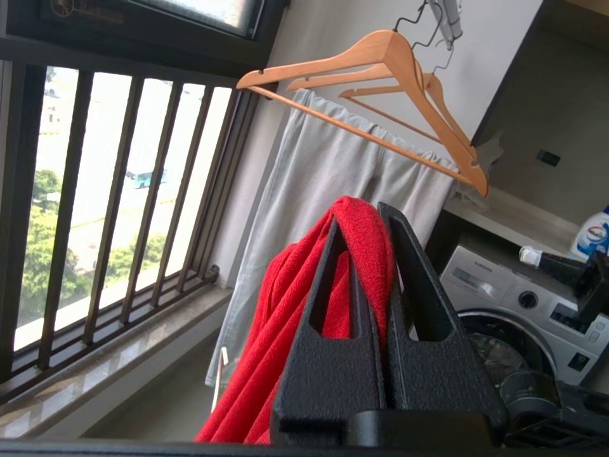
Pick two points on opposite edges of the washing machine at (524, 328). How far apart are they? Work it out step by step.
True size ≈ 59.0 cm
Edges: (445, 268), (585, 376)
Size in the image = sqrt((585 - 445)^2 + (376 - 268)^2) = 177 px
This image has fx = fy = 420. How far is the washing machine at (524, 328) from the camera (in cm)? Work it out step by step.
Depth = focal length * true size / size in the image = 420 * 59.0 / 177 = 140.0 cm
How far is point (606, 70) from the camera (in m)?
1.54
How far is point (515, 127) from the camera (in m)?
1.69
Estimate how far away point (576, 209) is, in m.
1.72
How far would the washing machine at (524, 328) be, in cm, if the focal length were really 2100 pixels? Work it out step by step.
Depth = focal length * true size / size in the image = 2100 * 59.0 / 177 = 700.0 cm
